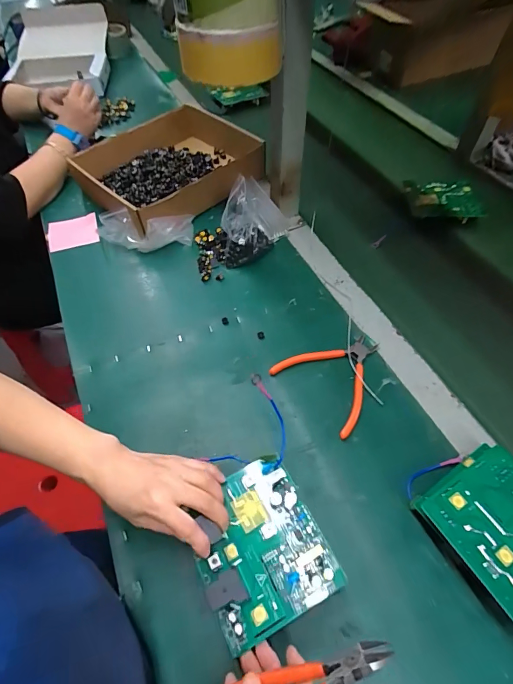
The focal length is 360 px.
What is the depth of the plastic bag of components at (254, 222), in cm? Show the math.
Endpoints: (241, 175), (241, 266)
True size ≈ 14.8 cm
Apparent size = 266 - 175 = 91 px
Depth = focal length · true size / apparent size = 360 · 14.8 / 91 = 58.5 cm
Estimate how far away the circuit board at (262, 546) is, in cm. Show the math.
Endpoints: (227, 477), (304, 614)
True size ≈ 14.4 cm
Apparent size = √((304 - 227)² + (614 - 477)²) = 157 px
Depth = focal length · true size / apparent size = 360 · 14.4 / 157 = 33.0 cm
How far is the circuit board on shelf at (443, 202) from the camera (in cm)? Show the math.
Endpoints: (407, 202), (481, 203)
True size ≈ 13.9 cm
Apparent size = √((481 - 407)² + (203 - 202)²) = 74 px
Depth = focal length · true size / apparent size = 360 · 13.9 / 74 = 67.6 cm
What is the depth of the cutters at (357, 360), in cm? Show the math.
Endpoints: (273, 365), (351, 434)
True size ≈ 13.9 cm
Apparent size = √((351 - 273)² + (434 - 365)²) = 104 px
Depth = focal length · true size / apparent size = 360 · 13.9 / 104 = 48.1 cm
